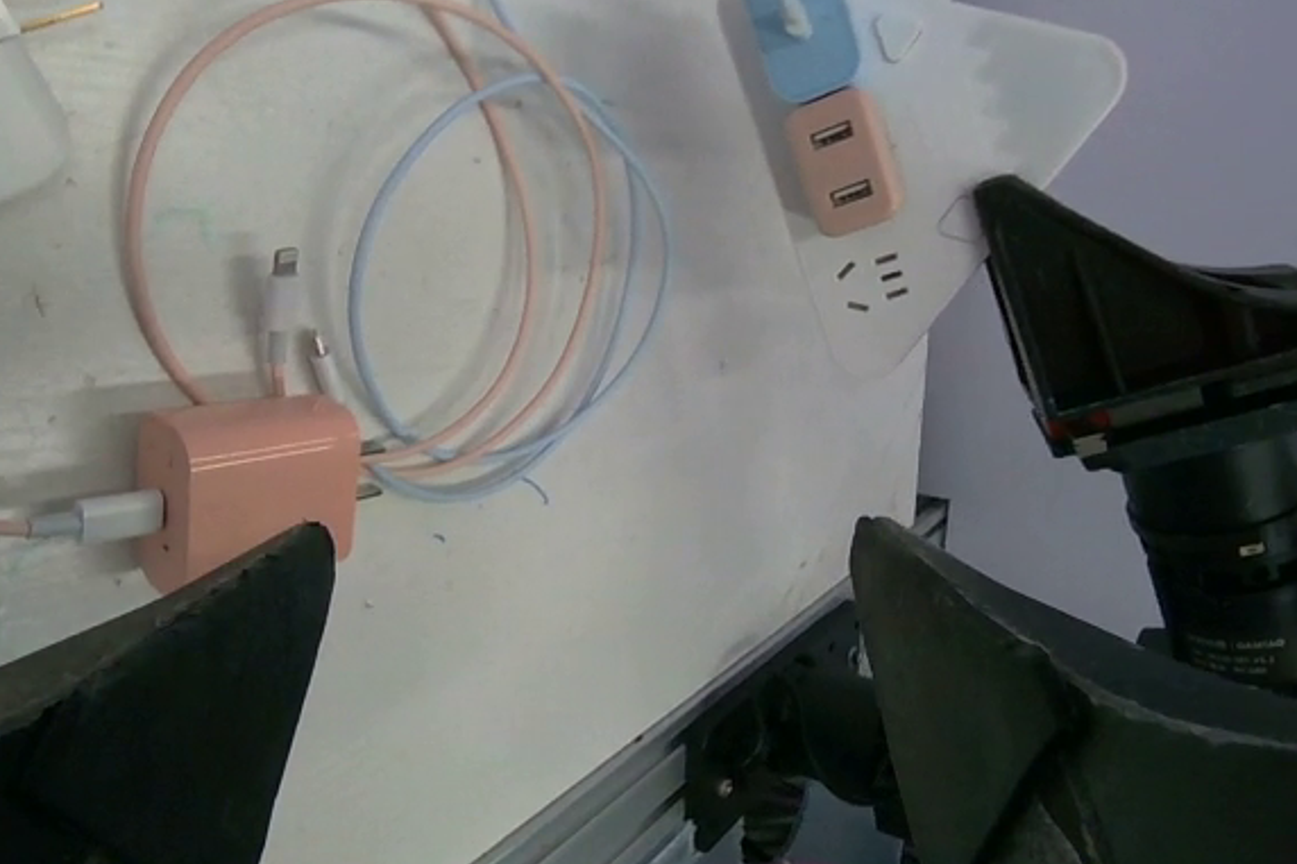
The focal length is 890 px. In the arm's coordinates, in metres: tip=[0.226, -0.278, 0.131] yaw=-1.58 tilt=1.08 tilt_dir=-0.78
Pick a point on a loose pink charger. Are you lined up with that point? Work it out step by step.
Loose pink charger: pixel (246, 484)
Where the gripper would land if lowered straight down: (289, 456)
Error right in the picture ≈ -0.010 m
Error up in the picture ≈ -0.004 m
Picture right, in the arm's axes = (cos(yaw), sin(yaw)) = (cos(-1.58), sin(-1.58)) = (-0.009, -1.000)
Picture up, in the arm's axes = (-sin(yaw), cos(yaw)) = (1.000, -0.009)
Move = error right × picture right + error up × picture up = -0.010 × (-0.009, -1.000) + (-0.004) × (1.000, -0.009) = (-0.004, 0.010) m
Target = tip + move = (0.226, -0.278) + (-0.004, 0.010) = (0.222, -0.268) m
Distance to move = √((-0.004)² + 0.010²) = 0.011 m
Lined up (within 0.02 m)? 0.011 < 0.02, so yes
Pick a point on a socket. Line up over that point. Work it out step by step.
Socket: pixel (969, 109)
Where the gripper would land if lowered straight down: (289, 456)
Error right in the picture ≈ 0.187 m
Error up in the picture ≈ 0.093 m
Picture right, in the arm's axes = (cos(yaw), sin(yaw)) = (cos(-1.58), sin(-1.58)) = (-0.009, -1.000)
Picture up, in the arm's axes = (-sin(yaw), cos(yaw)) = (1.000, -0.009)
Move = error right × picture right + error up × picture up = 0.187 × (-0.009, -1.000) + 0.093 × (1.000, -0.009) = (0.091, -0.188) m
Target = tip + move = (0.226, -0.278) + (0.091, -0.188) = (0.317, -0.466) m
Distance to move = √(0.091² + (-0.188)²) = 0.209 m
Lined up before moving (within 0.02 m)? 0.209 ≥ 0.02, so no
